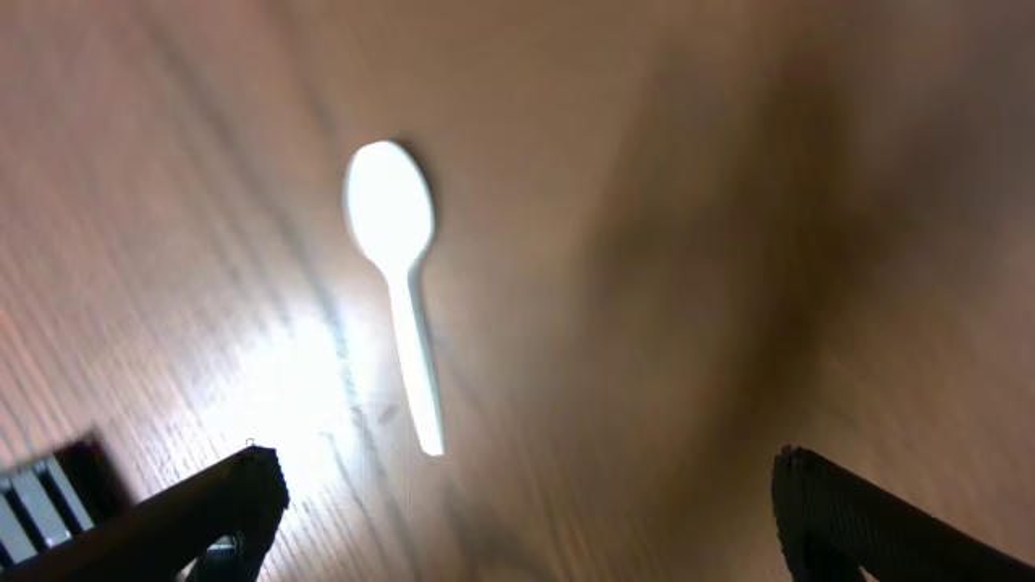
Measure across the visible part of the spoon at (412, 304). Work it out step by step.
Actual size ~ 15.0 cm
Edge pixels: (372, 145), (441, 419)
Apparent size = sqrt((441 - 372)**2 + (419 - 145)**2) = 283 px
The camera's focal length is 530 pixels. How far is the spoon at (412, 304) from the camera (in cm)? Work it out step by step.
Distance from the camera = focal length * actual size / apparent size = 530 * 15.0 / 283 = 28.1 cm
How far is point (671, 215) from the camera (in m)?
0.282
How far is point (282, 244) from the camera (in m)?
0.278
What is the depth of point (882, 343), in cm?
29.2
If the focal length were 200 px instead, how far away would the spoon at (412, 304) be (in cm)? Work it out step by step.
Distance from the camera = focal length * actual size / apparent size = 200 * 15.0 / 283 = 10.6 cm
